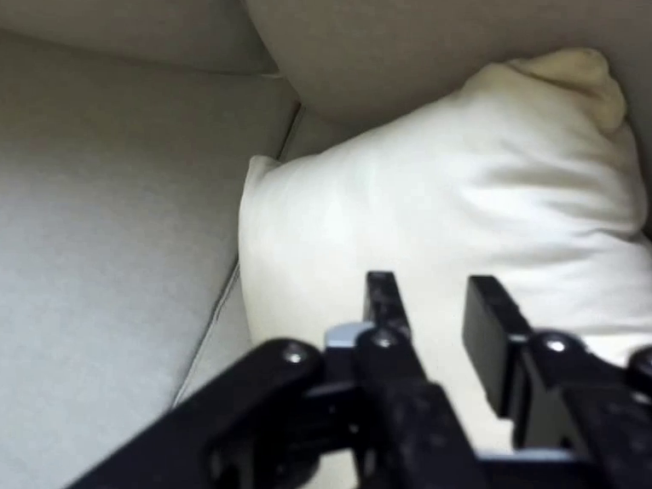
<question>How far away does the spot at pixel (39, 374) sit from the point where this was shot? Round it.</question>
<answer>about 24 in</answer>
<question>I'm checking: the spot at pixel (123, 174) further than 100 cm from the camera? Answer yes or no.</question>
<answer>no</answer>
